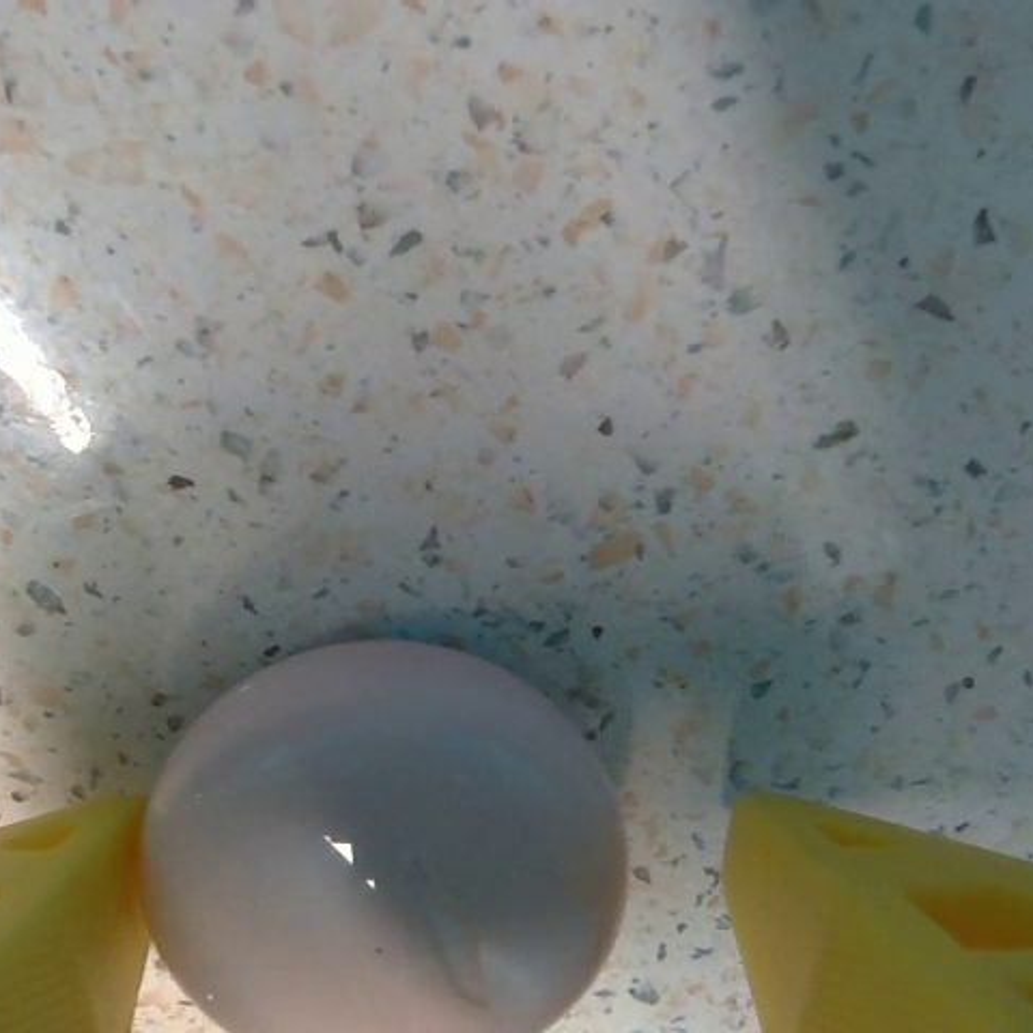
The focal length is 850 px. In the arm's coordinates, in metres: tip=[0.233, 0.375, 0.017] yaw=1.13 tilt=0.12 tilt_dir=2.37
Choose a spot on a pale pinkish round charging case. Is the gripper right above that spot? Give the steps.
Pale pinkish round charging case: pixel (386, 842)
Spot straight below the gripper: (441, 837)
Offset right in the image ≈ -0.006 m
Offset up in the image ≈ 0.010 m
Image right, in the arm's axes = (cos(yaw), sin(yaw)) = (cos(1.13), sin(1.13)) = (0.427, 0.904)
Image up, in the arm's axes = (-sin(yaw), cos(yaw)) = (-0.904, 0.427)
Move = offset right × image right + offset up × image up = -0.006 × (0.427, 0.904) + 0.010 × (-0.904, 0.427) = (-0.012, -0.001) m
Target = tip + move = (0.233, 0.375) + (-0.012, -0.001) = (0.221, 0.374) m
Length of the move = √((-0.012)² + (-0.001)²) = 0.012 m
Lined up (within 0.02 m)? 0.012 < 0.02, so yes
